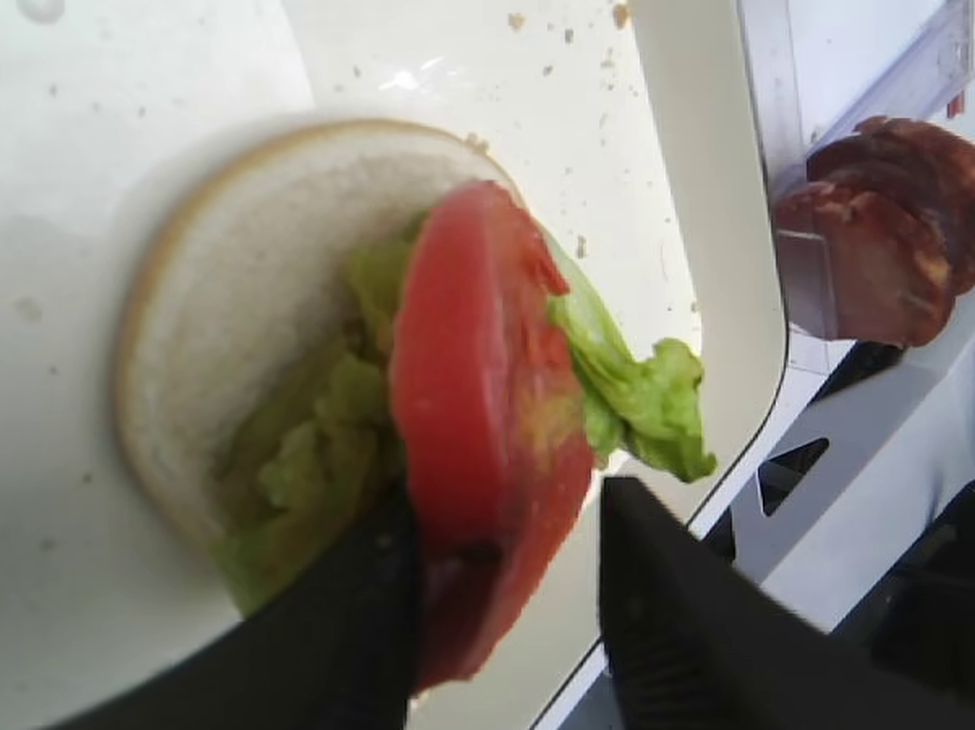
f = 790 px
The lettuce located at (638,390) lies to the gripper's right.
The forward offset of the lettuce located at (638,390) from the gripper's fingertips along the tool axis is 4.3 cm.
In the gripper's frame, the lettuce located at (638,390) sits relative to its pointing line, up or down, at 0.4 cm up.
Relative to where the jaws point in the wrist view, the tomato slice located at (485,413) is 2.7 cm up.
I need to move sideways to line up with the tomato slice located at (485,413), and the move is 0.4 cm left.
